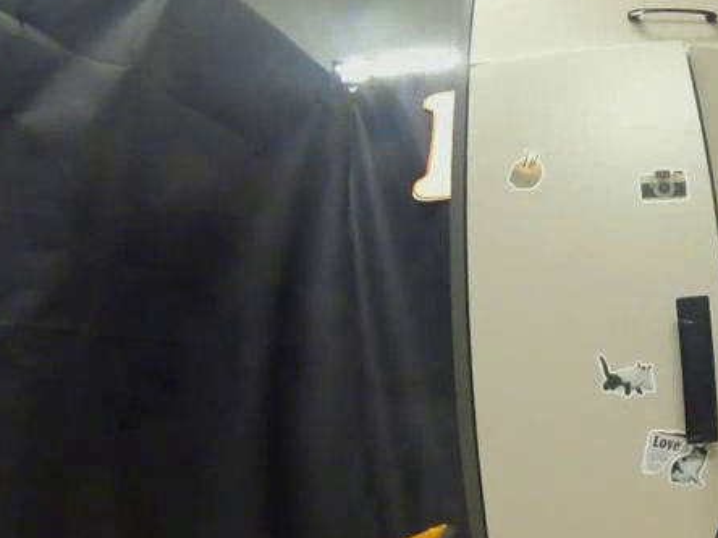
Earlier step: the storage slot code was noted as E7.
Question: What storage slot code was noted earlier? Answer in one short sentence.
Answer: The storage slot code was E7.

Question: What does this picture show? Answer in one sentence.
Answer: A pale cabinet-like door with a few stickers on it stands beside a large dark sheet, with a bright light at the top.

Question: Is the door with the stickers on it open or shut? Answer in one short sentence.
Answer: The door looks shut.

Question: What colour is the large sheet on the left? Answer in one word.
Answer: Black

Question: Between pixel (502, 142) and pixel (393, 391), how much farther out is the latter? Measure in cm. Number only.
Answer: 51.8

